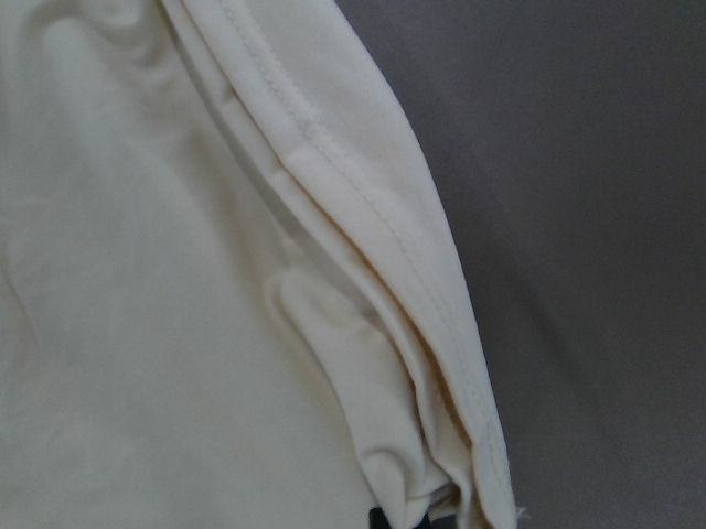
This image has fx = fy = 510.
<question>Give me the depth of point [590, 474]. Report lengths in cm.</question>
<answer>18.6 cm</answer>
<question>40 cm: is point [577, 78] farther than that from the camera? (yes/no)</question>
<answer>no</answer>
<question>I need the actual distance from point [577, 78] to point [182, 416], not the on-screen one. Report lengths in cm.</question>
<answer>18.9 cm</answer>
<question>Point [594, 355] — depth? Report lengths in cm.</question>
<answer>18.6 cm</answer>
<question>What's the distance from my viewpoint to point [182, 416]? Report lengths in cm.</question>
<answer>18.3 cm</answer>
